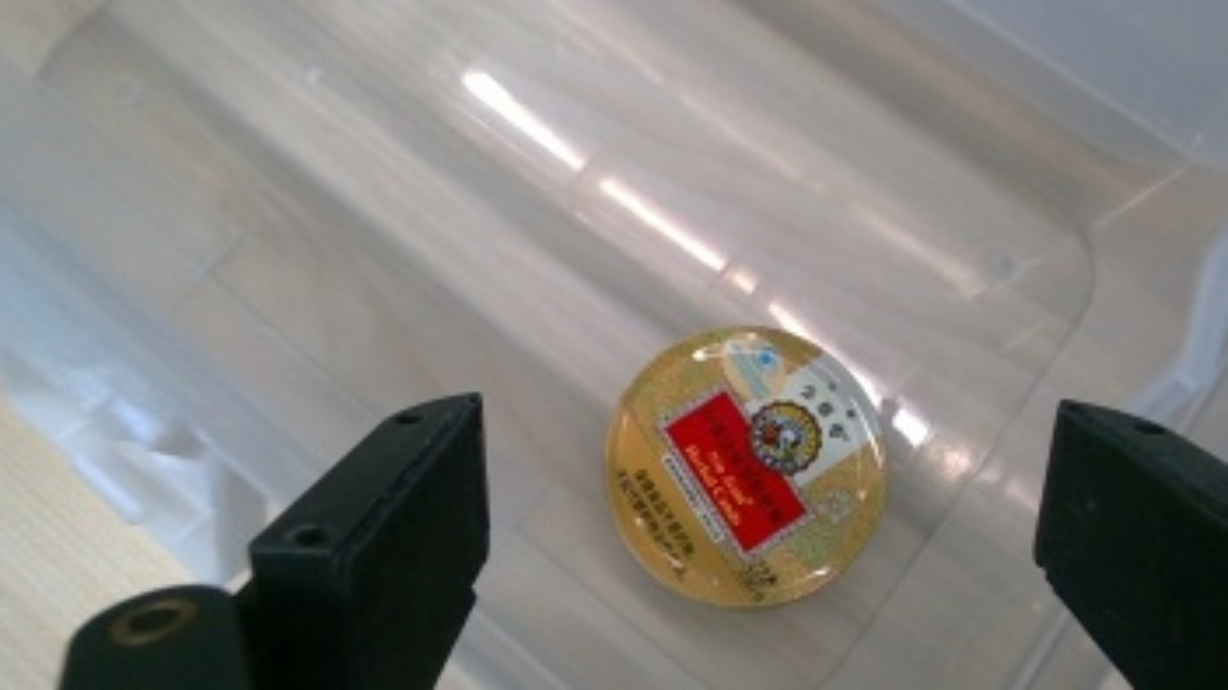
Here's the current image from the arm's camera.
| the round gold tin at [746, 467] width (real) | 7 centimeters |
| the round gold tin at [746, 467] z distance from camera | 19 centimeters |
